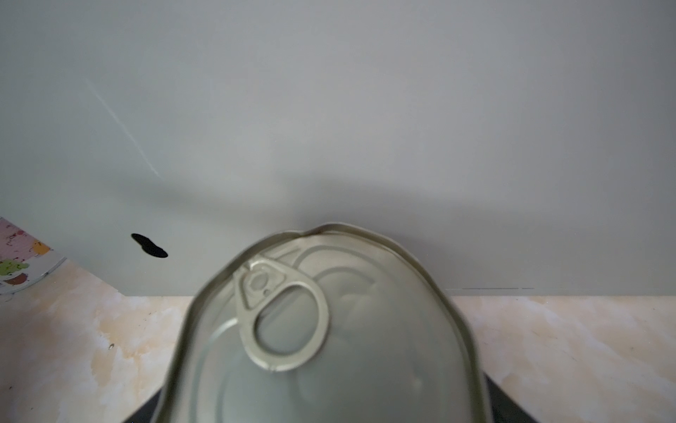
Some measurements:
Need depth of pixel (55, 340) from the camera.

About 7.2 inches

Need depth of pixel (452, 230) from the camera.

About 4.5 inches

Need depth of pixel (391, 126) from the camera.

About 3.2 inches

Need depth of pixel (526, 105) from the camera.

About 2.9 inches

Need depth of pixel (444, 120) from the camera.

About 3.1 inches

